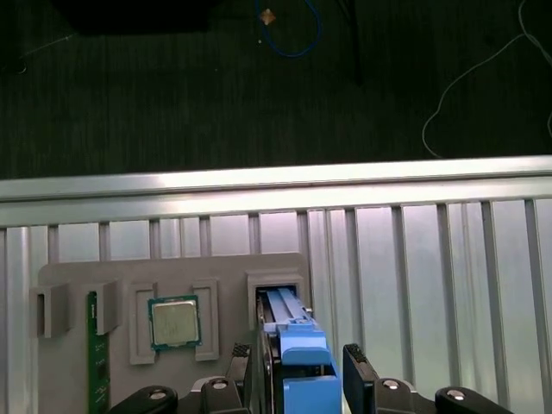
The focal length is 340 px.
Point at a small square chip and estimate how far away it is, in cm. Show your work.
Location: (173, 315)
Edge pixels: (172, 296), (176, 346)
Span in the image = √((176 − 172)² + (346 − 296)²) = 50 px
Physical span ≈ 3.6 cm
Depth = focal length × physical span / span in the image = 340 × 3.6 / 50 = 24.5 cm
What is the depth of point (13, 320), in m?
0.258
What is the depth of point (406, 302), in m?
0.279
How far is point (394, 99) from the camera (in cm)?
113.3
